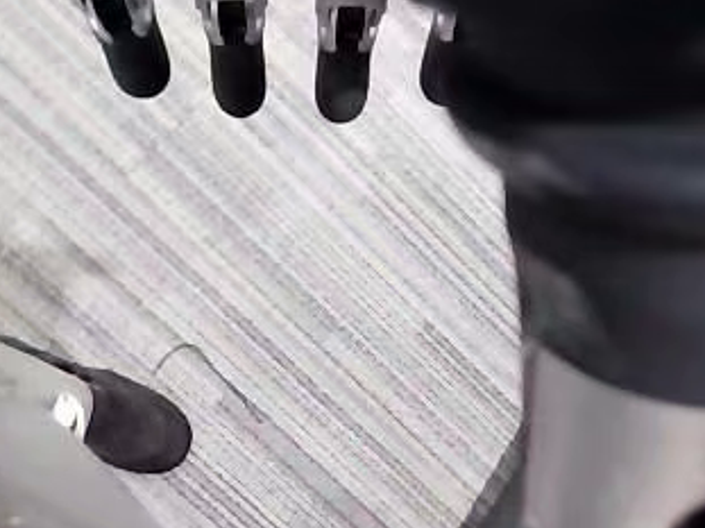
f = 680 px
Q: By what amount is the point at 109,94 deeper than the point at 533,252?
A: 539 mm
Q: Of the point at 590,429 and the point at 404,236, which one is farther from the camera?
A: The point at 404,236
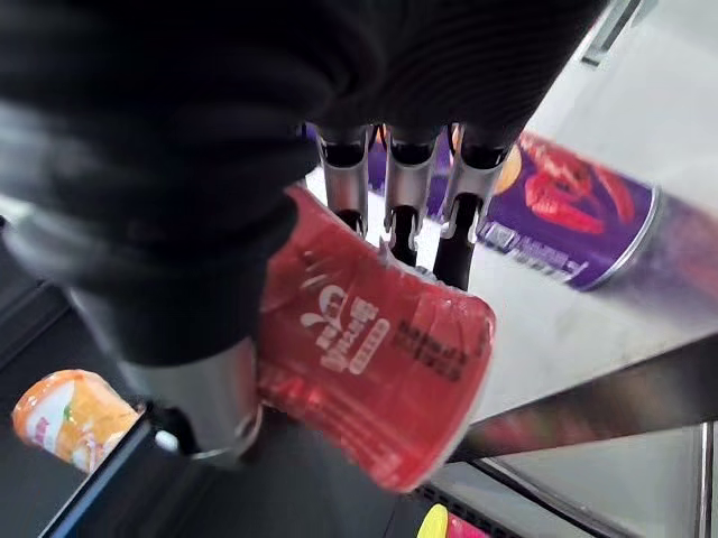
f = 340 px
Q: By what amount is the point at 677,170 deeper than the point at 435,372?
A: 143 mm
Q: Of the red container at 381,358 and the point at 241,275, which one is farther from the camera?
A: The red container at 381,358
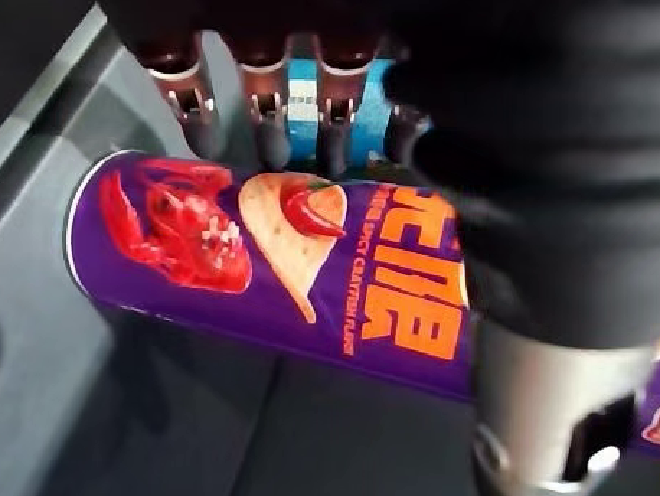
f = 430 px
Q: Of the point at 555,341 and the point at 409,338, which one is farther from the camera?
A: The point at 409,338
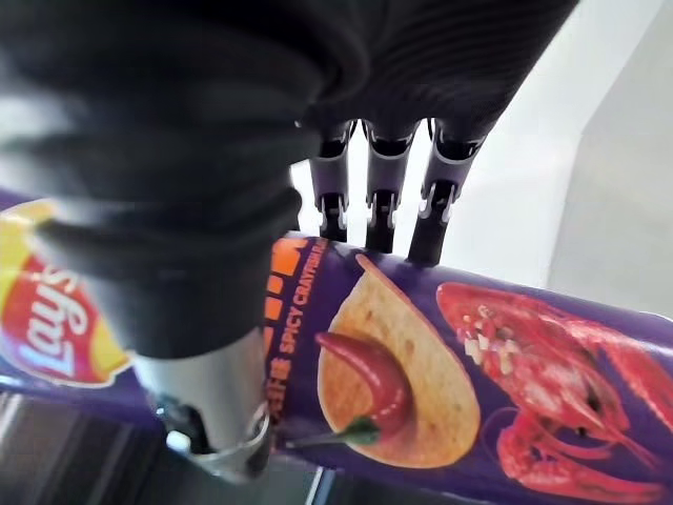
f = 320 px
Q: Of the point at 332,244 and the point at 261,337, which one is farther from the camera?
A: The point at 332,244
